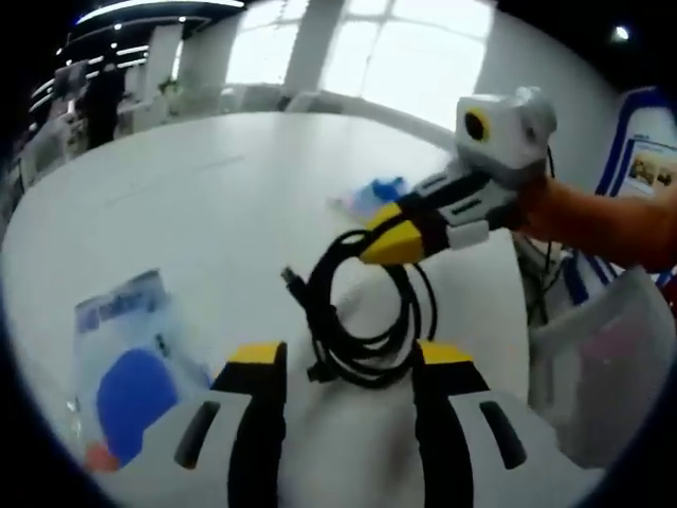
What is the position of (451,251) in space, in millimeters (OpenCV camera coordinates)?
(154, 4, 310)

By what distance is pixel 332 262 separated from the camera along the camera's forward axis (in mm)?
148

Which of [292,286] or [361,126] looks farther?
[361,126]

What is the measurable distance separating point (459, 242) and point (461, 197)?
0.172ft

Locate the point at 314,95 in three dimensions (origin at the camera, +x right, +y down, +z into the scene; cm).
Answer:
(-21.5, -100.2, 122.1)

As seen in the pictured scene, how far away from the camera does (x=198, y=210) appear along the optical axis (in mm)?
236

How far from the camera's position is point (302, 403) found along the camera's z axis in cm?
11.6

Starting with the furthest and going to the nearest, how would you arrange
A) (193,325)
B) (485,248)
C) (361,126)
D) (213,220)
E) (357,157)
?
1. (361,126)
2. (357,157)
3. (485,248)
4. (213,220)
5. (193,325)

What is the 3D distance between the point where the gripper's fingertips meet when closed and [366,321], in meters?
0.061

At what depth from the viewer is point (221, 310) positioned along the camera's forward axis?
5.93 inches

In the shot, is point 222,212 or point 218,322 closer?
point 218,322

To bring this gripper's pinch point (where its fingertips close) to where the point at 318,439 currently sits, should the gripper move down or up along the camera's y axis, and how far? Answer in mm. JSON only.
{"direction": "down", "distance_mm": 65}

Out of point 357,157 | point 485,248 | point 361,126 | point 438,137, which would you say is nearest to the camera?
point 485,248

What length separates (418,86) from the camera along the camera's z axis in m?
1.786

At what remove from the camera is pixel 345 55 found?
1962 mm

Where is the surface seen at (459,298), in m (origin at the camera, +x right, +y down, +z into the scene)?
(0.129, 0.058, 0.231)

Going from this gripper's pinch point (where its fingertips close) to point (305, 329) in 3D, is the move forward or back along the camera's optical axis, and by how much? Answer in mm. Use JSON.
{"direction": "forward", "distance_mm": 36}

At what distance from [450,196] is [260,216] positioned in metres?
0.211

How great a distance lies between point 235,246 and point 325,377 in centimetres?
15.6

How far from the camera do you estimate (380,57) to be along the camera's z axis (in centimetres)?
179.9

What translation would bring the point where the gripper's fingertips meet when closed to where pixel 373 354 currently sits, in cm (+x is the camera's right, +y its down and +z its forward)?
(2.0, 2.1, 1.5)

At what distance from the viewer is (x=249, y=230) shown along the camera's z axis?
23.3cm

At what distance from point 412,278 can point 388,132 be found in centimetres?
130.0

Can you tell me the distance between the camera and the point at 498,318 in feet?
0.721

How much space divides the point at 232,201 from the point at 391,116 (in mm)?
2333

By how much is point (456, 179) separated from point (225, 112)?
2.627 metres

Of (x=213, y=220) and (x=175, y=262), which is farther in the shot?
(x=213, y=220)
